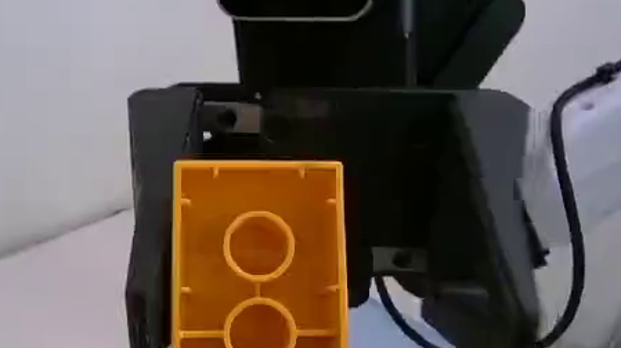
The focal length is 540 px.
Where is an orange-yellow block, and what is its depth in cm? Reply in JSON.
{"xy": [257, 298], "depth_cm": 9.6}
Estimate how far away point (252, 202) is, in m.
0.101
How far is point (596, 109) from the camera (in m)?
0.235
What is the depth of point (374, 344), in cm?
69.7
